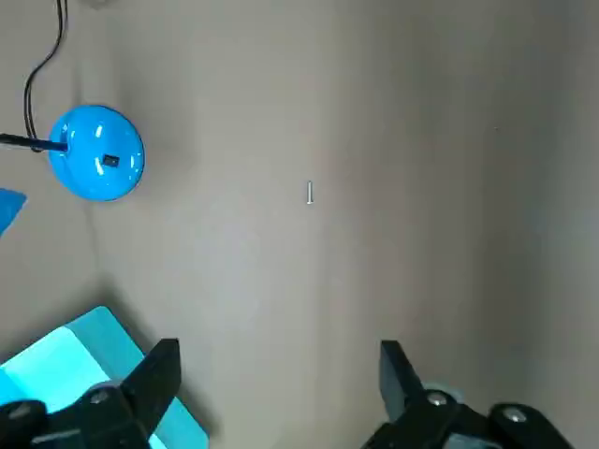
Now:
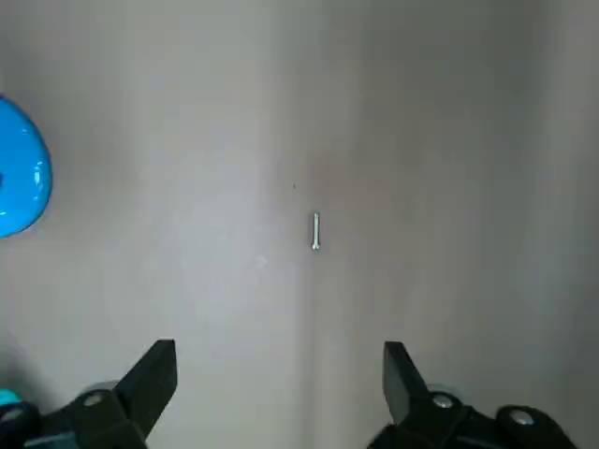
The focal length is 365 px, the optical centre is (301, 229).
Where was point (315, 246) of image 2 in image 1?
[309, 202]
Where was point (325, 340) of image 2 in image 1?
[317, 266]
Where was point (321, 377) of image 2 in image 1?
[315, 294]
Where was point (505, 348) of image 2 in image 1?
[437, 271]
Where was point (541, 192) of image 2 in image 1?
[450, 165]
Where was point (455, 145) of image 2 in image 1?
[394, 137]
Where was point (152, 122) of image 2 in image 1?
[208, 125]
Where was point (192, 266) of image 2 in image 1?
[230, 217]
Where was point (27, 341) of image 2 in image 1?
[119, 272]
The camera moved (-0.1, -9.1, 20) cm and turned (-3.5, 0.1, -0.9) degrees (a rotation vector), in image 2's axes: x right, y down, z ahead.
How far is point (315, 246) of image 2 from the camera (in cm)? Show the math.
Same point in image 1: (309, 202)
Lens distortion: small
Corrected for the turn = (309, 202) rotated by (3.5, -0.1, 0.9) degrees = (309, 180)
Parallax in y = 180 - 246 = -66 px
Pixels from centre = 180 - 229 = -49 px
Depth = (focal length * move down - pixels from centre * move ahead) / parallax = (365 * (-9.1) - (-49) * 20) / (-66) = (-3321.5 - (-980)) / (-66) = -2341.5 / (-66) = 35.5 cm
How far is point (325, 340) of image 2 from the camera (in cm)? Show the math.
Same point in image 1: (317, 266)
Lens distortion: small
Corrected for the turn = (317, 266) rotated by (3.5, -0.1, 0.9) degrees = (316, 244)
Parallax in y = 244 - 340 = -96 px
Pixels from centre = 244 - 229 = 15 px
Depth = (focal length * move down - pixels from centre * move ahead) / parallax = (365 * (-9.1) - 15 * 20) / (-96) = (-3321.5 - 300) / (-96) = -3621.5 / (-96) = 37.7 cm
